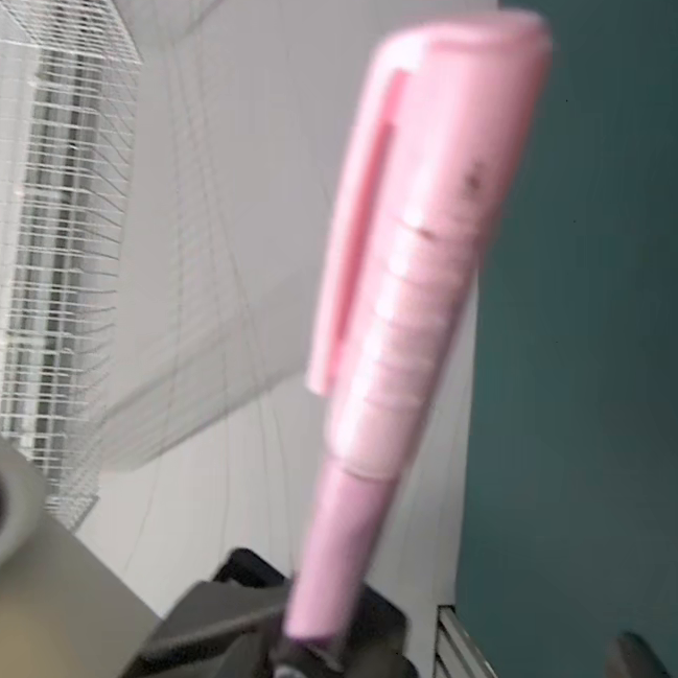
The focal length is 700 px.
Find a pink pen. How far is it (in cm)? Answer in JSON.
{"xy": [453, 77], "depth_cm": 6.6}
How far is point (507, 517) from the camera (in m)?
0.563
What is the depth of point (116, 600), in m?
0.191
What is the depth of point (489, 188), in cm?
7.2
